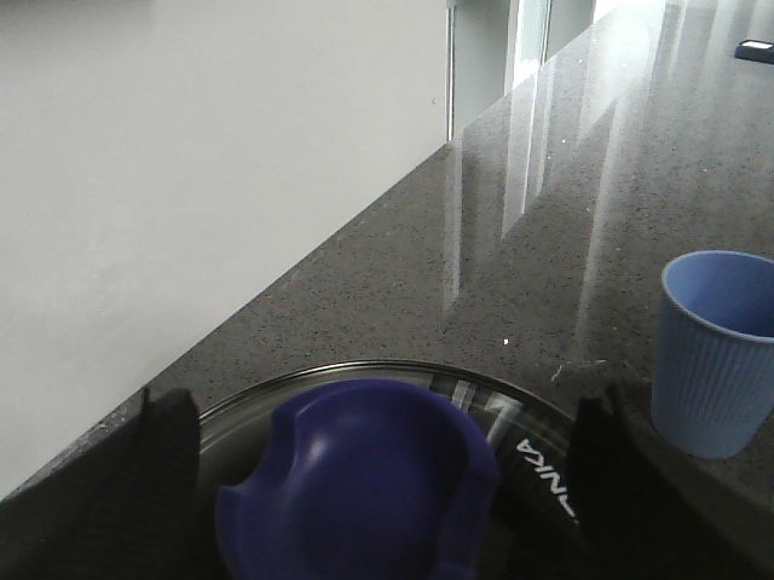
> Estimate the straight-line distance from the gripper tips to the light blue ribbed cup. (Unit: cm) Round it.
26cm
